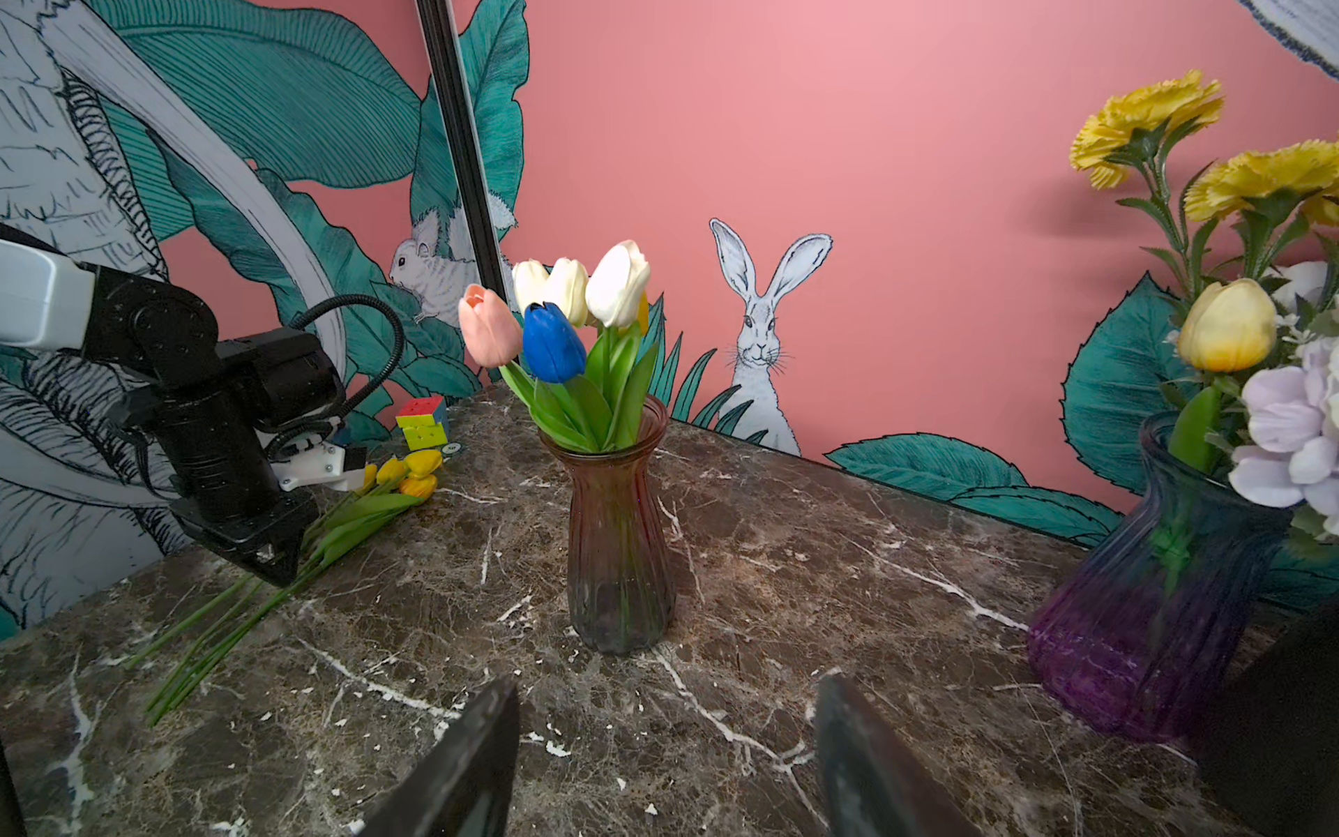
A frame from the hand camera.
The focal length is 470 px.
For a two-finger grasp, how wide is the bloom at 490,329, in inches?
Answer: 1.2 in
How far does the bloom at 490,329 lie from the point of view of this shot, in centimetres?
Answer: 27.2 cm
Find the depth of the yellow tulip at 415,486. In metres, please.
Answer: 0.612 m
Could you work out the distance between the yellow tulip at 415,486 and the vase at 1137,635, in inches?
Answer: 28.4 in
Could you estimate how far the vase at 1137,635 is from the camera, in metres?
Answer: 0.336 m
